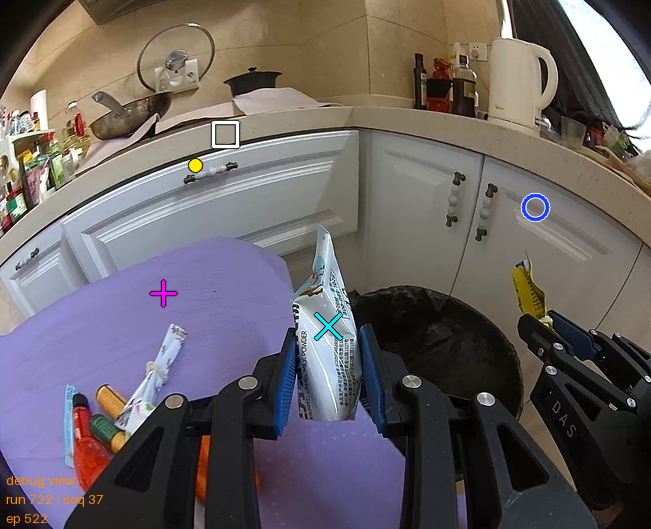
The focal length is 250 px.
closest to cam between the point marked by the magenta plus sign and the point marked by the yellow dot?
the point marked by the magenta plus sign
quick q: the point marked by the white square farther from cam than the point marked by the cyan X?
yes
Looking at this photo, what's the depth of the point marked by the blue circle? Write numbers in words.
thirty centimetres
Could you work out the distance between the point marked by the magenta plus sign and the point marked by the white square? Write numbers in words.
thirty-eight centimetres
